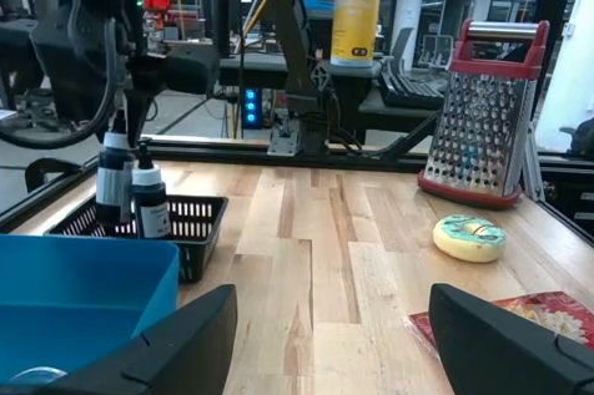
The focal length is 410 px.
To avoid the black basket at [197, 211], does the gripper go right or left?
Answer:
Right.
The bottle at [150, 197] left or right of gripper?
Answer:
Left.
moving the gripper 0.14 meters forward: do the fingertips end up past the black basket at [197, 211]? Answer yes or no.
Answer:
No.
